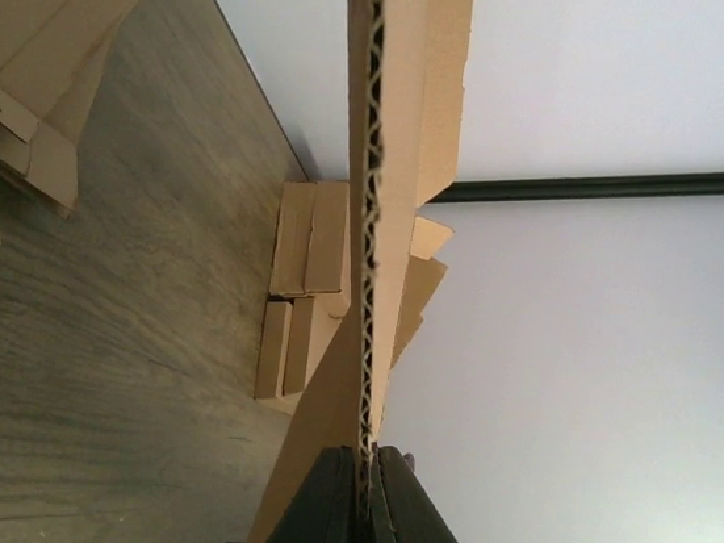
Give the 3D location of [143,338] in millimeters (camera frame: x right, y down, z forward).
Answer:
(-188, 58, 440)

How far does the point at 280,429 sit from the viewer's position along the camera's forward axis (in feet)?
2.50

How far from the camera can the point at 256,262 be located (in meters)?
0.69

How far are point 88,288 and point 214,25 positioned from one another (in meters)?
0.36

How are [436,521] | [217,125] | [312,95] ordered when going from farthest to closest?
1. [312,95]
2. [217,125]
3. [436,521]

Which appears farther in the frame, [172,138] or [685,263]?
[685,263]

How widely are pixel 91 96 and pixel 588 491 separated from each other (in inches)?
31.81

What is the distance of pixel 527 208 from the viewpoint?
3.132ft

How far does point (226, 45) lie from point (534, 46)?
0.38m

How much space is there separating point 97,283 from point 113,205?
0.06 metres

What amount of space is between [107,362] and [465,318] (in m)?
0.63

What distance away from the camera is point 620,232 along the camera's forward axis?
90.3 cm

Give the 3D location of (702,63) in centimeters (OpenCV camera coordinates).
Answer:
(43.7, -26.6, 66.7)

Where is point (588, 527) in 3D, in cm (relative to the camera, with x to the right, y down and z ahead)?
(33.4, 37.9, 74.7)

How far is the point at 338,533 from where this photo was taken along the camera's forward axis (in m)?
0.07

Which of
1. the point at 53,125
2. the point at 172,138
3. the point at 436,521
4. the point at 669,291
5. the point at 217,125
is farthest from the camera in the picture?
the point at 669,291

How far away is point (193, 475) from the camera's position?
0.51 metres

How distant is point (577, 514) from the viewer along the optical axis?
75.5cm

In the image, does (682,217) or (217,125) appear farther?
(682,217)

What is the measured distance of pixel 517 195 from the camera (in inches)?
37.33

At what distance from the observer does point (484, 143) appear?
2.796 ft

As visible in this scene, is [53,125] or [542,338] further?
[542,338]

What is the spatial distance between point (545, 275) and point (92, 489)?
2.491ft
